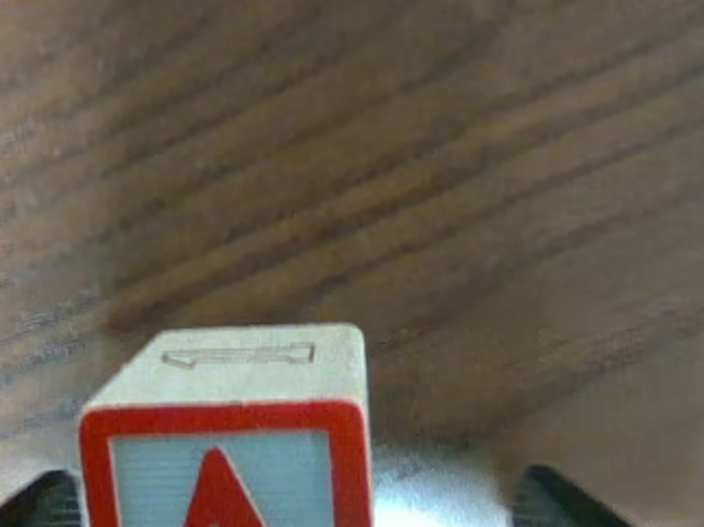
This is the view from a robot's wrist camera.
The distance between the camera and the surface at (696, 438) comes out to 10.1cm.
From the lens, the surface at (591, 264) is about 9.7cm away.
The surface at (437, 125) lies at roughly 9.4cm from the camera.
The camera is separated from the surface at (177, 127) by 9.4cm.
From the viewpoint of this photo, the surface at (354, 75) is 9.3cm away.
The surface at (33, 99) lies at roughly 9.4cm from the camera.
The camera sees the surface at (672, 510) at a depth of 10.3cm.
